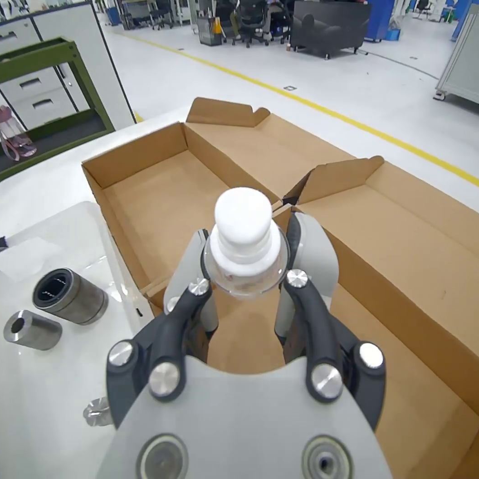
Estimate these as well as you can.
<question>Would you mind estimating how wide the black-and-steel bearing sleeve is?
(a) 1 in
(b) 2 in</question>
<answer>(b) 2 in</answer>
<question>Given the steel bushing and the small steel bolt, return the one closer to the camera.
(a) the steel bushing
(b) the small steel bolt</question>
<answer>(b) the small steel bolt</answer>
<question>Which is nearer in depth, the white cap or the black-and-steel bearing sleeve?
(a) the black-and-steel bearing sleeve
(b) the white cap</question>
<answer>(b) the white cap</answer>
